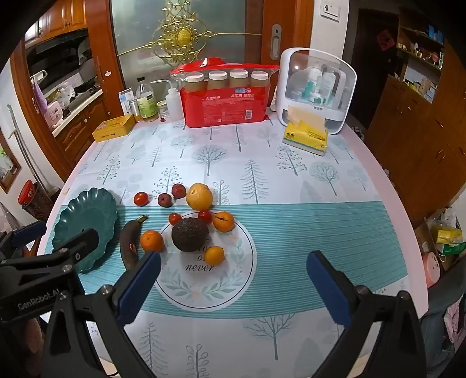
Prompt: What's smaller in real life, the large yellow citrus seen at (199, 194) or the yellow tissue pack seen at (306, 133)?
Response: the large yellow citrus

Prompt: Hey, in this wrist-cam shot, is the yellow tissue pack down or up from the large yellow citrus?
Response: up

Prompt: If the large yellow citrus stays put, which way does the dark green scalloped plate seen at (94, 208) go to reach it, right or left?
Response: right

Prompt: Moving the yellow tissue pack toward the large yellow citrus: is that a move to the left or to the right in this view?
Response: left

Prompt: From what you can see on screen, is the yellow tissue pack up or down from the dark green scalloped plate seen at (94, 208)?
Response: up

